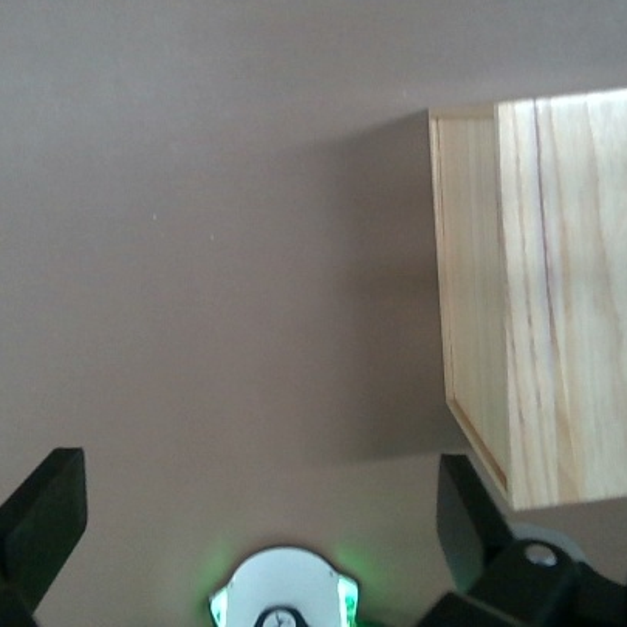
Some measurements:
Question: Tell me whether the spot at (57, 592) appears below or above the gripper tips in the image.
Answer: The spot at (57, 592) appears below the gripper tips in the image.

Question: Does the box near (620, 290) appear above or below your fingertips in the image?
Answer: The box near (620, 290) appears above the fingertips in the image.

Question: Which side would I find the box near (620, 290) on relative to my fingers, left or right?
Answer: My answer: right.

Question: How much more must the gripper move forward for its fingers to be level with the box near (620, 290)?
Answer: Around 12.3 in to go.

